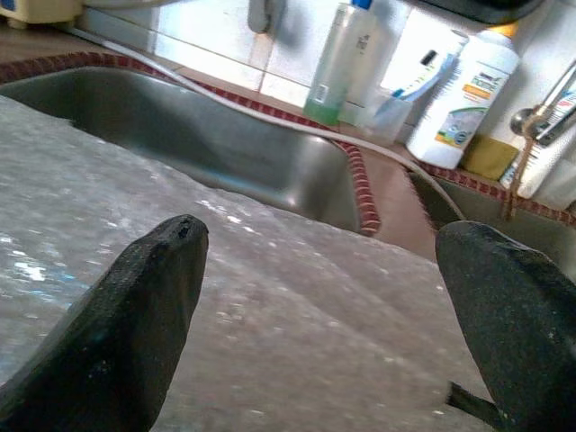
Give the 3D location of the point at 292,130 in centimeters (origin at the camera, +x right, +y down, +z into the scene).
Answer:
(1.0, -12.1, 55.7)

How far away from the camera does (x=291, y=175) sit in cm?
59.0

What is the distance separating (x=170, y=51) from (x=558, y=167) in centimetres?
66.2

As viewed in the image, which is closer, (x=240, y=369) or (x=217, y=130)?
(x=240, y=369)

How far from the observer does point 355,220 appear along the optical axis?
1.214 ft

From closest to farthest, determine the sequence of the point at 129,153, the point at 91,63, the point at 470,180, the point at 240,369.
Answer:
the point at 240,369
the point at 129,153
the point at 91,63
the point at 470,180

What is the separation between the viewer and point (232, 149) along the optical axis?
583 mm

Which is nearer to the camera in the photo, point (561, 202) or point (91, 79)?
point (91, 79)

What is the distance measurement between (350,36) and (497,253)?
511mm

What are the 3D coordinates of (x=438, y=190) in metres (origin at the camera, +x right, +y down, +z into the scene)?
(0.235, -0.030, 0.557)

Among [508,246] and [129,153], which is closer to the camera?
[508,246]

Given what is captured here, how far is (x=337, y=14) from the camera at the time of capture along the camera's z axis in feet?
1.716

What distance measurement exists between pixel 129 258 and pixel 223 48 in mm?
599

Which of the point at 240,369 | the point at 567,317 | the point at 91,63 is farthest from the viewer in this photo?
the point at 91,63

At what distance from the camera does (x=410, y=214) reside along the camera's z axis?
0.392 metres

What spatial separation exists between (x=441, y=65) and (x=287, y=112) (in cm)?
23.4

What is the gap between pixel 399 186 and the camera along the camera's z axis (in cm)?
45.6

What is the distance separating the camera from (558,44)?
55.3cm

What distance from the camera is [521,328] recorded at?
0.070 meters

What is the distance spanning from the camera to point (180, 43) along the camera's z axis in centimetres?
60.0

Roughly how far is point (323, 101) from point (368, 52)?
11.2cm

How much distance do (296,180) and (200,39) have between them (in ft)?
0.924

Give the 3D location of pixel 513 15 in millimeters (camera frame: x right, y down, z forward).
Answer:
(300, -256, 476)
